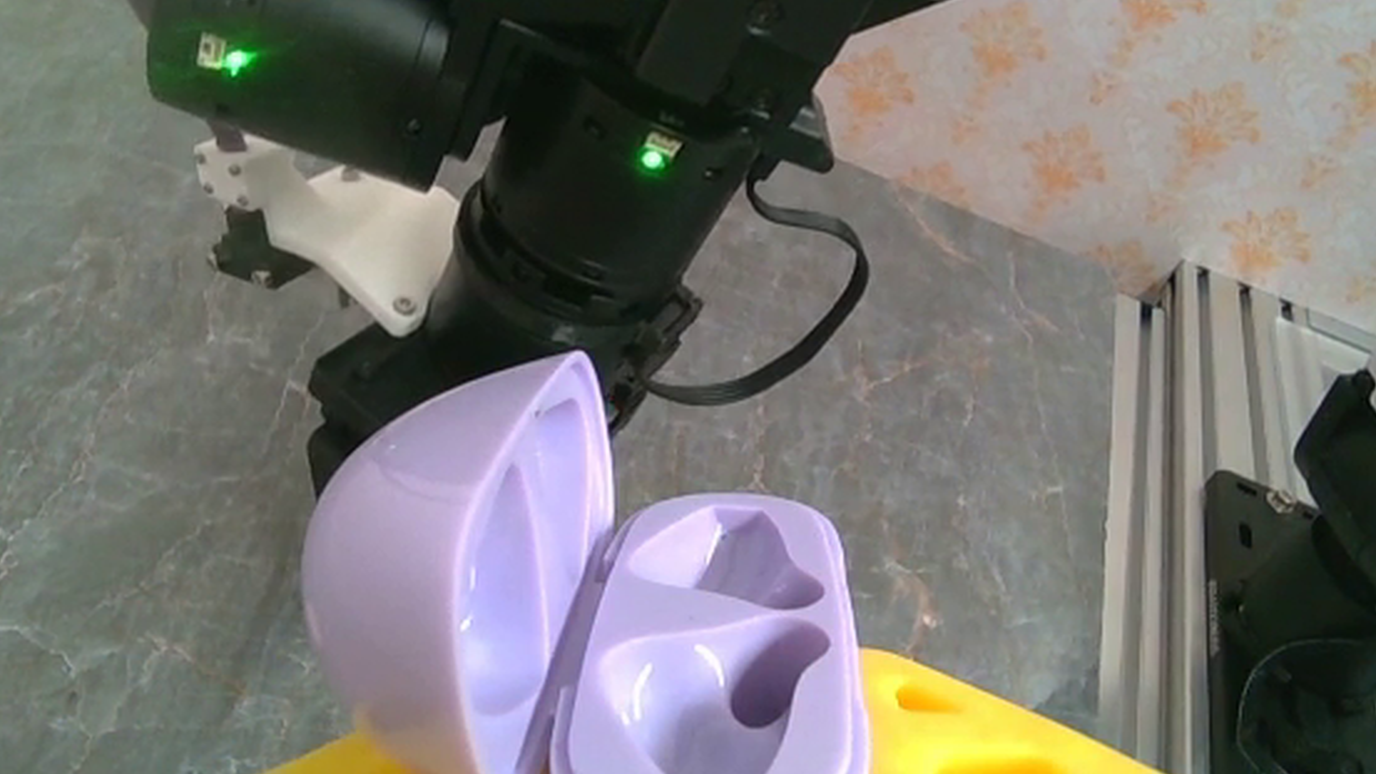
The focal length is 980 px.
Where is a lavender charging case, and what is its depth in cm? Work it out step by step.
Position in the image: (668, 658)
Edges: (314, 645), (854, 645)
Span in pixels = 854 - 314 = 540 px
Actual span ≈ 3.8 cm
Depth = focal length · actual span / span in pixels = 980 · 3.8 / 540 = 6.9 cm
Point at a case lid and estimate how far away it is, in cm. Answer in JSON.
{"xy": [451, 541], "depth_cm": 6.0}
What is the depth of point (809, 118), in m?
0.221
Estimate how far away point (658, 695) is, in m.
0.071
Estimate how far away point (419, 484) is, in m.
0.064
